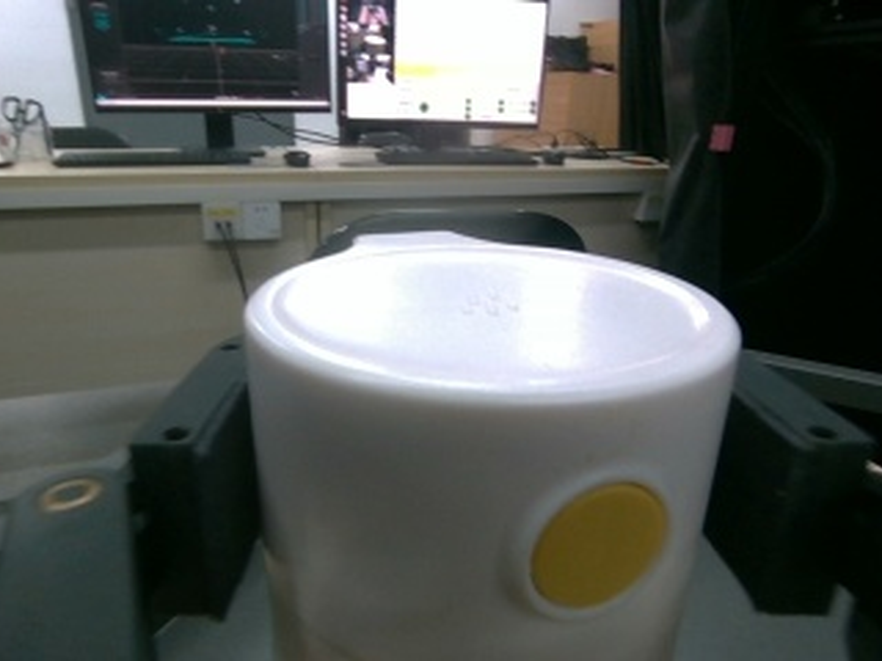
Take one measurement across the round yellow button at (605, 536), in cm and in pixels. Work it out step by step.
True size ≈ 1.5 cm
Edges: (545, 597), (652, 490)
Apparent size = √((652 - 545)² + (597 - 490)²) = 151 px
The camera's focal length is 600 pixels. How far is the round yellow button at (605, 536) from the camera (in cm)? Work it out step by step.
Distance from the camera = focal length · true size / apparent size = 600 · 1.5 / 151 = 6.0 cm
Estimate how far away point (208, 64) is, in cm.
155.9
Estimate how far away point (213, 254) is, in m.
1.387
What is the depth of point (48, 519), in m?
0.062
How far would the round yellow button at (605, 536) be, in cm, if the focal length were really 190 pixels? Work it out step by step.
Distance from the camera = focal length · true size / apparent size = 190 · 1.5 / 151 = 1.9 cm
